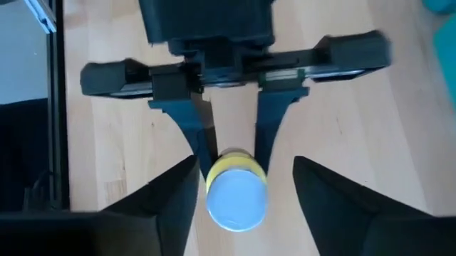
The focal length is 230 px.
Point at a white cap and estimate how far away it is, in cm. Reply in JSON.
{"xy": [236, 199], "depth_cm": 9.7}
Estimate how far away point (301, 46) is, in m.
0.319
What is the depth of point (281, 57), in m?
0.140
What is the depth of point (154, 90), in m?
0.137
